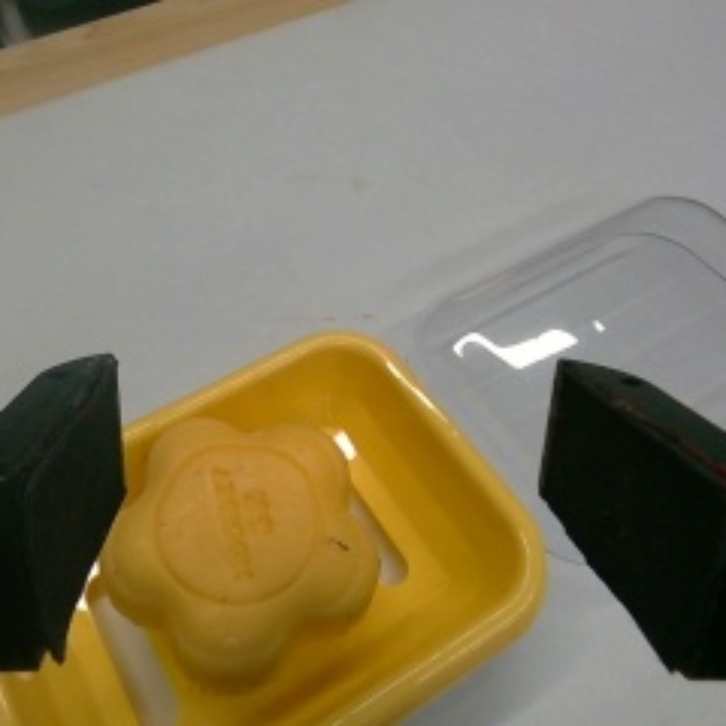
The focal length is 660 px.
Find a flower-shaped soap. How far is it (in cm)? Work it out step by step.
Location: (240, 564)
Endpoints: (122, 611), (346, 472)
Apparent span = √((346 - 122)² + (611 - 472)²) = 264 px
True span ≈ 6.0 cm
Depth = focal length × true span / apparent span = 660 × 6.0 / 264 = 15.0 cm
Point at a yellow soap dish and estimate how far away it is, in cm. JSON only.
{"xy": [455, 606], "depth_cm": 16.6}
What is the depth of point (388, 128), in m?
0.296
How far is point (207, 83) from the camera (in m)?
0.316
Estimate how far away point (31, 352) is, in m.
0.230
